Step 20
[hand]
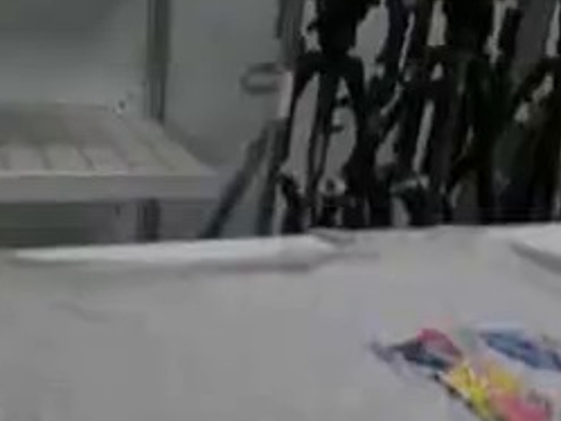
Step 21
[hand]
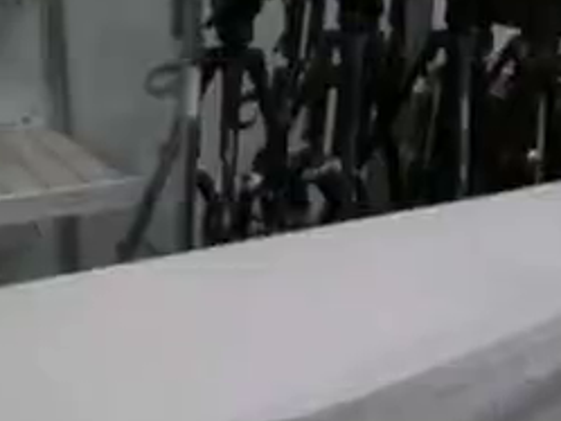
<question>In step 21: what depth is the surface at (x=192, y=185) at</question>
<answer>Somewhere near 982 mm.</answer>
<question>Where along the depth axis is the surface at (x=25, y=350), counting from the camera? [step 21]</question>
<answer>The camera is 472 mm from the surface at (x=25, y=350).</answer>
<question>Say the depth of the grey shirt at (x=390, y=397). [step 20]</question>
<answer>It's 458 mm away.</answer>
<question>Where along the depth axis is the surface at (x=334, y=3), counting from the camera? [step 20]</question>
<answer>1264 mm.</answer>
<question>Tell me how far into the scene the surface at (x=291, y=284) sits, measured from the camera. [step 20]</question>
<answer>597 mm, roughly.</answer>
